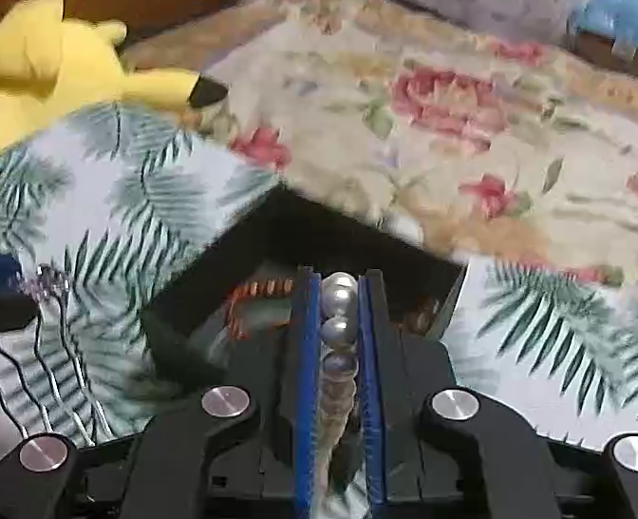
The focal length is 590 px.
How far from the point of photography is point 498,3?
191.9cm

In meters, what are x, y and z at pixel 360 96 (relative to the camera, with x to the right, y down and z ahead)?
(0.082, -0.320, 1.122)

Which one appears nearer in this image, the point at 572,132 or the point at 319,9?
the point at 572,132

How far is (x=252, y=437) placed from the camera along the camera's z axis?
8.5 centimetres

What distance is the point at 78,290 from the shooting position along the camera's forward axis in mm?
364

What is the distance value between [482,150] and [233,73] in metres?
0.492

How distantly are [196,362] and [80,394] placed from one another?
0.088 m

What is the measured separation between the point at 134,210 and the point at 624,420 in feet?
1.189

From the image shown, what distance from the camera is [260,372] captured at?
9.9 cm

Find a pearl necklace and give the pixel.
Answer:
[339, 324]

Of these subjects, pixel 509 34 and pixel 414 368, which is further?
pixel 509 34

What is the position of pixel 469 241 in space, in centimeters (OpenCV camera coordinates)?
(21.3, -2.1, 81.4)

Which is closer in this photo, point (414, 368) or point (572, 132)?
point (414, 368)

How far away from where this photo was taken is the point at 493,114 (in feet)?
3.635

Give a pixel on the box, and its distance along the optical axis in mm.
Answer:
(209, 292), 341 mm

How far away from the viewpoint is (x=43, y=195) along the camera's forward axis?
1.395 feet

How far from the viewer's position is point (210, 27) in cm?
119.1

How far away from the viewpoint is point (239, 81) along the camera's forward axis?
1.064 m

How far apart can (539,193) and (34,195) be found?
2.564ft
